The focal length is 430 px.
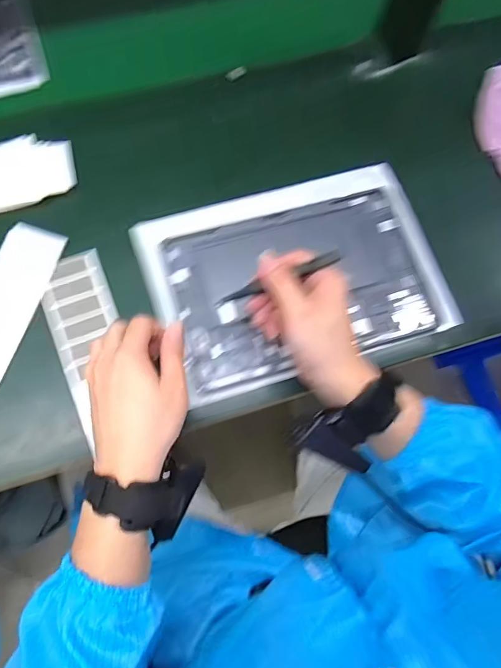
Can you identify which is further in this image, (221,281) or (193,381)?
(221,281)

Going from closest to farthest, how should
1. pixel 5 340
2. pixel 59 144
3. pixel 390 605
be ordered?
pixel 390 605 → pixel 5 340 → pixel 59 144

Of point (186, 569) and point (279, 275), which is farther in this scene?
point (186, 569)

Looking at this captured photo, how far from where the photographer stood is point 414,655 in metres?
0.205

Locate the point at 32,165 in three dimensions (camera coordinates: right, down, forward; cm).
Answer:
(-23.0, -17.6, 45.4)

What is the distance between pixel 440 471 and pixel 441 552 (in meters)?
0.061

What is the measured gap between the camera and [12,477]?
1.253ft

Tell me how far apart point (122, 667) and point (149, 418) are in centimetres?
16.5

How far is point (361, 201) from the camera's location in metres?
0.493

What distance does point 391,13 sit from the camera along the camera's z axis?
51.6 centimetres

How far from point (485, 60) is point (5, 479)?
31.55 inches

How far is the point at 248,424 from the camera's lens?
103.7 centimetres

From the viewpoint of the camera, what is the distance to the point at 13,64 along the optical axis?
0.514 m

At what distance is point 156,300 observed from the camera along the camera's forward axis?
43.1 cm

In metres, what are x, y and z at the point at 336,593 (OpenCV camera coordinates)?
(0.054, 0.164, 0.268)

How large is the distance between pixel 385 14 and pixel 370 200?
21.6 centimetres

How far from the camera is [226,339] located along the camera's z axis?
16.94 inches

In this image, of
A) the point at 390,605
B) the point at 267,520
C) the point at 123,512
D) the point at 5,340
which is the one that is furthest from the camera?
the point at 267,520

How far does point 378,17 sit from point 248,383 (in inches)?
17.35

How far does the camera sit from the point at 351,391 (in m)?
0.359

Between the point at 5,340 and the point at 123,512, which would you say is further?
the point at 5,340

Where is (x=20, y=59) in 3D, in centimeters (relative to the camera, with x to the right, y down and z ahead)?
(-27.5, -32.5, 51.8)

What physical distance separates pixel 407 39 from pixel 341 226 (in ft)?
0.795
